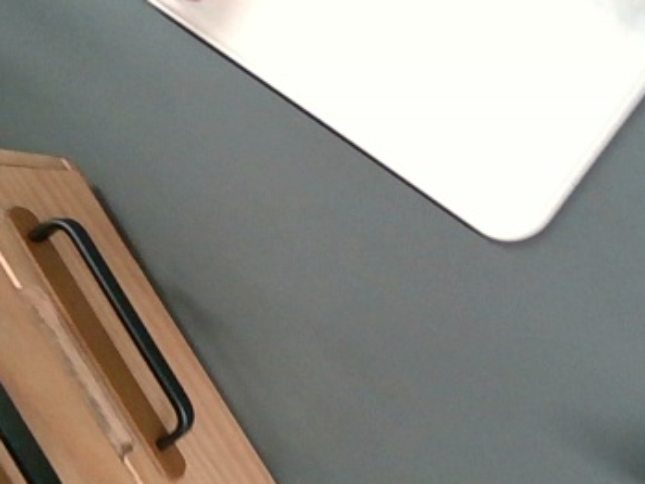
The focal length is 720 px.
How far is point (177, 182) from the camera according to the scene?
0.584m

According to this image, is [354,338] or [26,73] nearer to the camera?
[354,338]

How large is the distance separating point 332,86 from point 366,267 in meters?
0.141

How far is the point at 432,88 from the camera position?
53.2 centimetres

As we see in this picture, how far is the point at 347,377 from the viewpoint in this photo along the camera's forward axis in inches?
22.18

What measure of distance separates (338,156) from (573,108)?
0.571 ft

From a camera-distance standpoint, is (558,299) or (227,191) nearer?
(558,299)

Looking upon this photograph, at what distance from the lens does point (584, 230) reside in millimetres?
516

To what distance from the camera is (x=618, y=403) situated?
51.8 centimetres

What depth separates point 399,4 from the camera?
21.04 inches

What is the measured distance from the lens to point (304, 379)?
57.1cm

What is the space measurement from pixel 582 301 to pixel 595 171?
0.309 feet

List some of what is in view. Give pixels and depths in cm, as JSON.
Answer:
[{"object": "tray", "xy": [466, 4], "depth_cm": 52.4}]

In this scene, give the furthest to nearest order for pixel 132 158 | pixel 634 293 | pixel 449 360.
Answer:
pixel 132 158, pixel 449 360, pixel 634 293

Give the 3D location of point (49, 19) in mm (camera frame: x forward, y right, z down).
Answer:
(600, -226, -184)

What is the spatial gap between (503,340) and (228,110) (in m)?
0.277

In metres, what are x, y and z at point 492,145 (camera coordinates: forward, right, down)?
(0.525, 0.124, -0.070)

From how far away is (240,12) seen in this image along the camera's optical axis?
1.841ft
